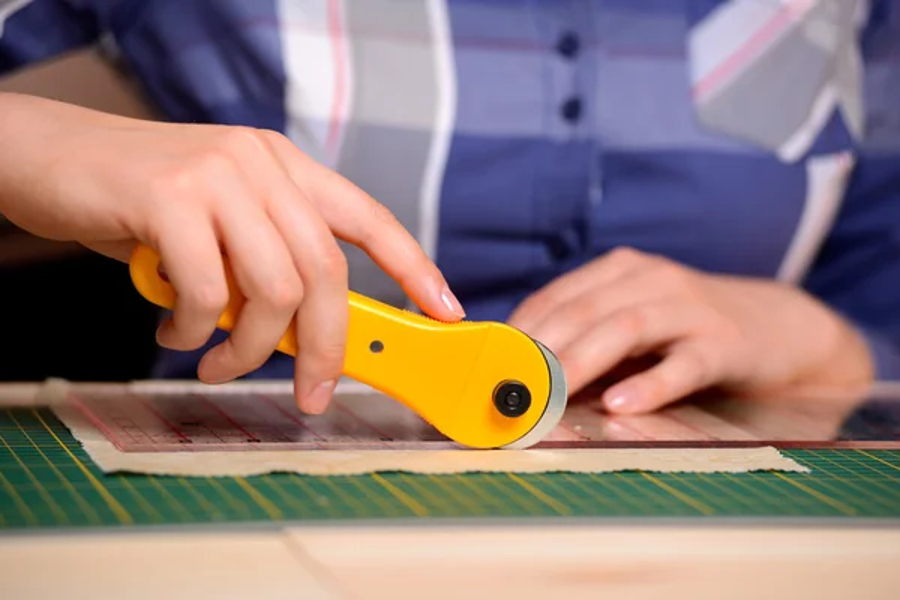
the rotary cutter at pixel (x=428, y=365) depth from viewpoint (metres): 0.737
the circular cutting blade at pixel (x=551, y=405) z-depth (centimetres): 73.4
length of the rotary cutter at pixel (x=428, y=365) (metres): 0.184
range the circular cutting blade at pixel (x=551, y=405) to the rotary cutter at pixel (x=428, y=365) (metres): 0.052
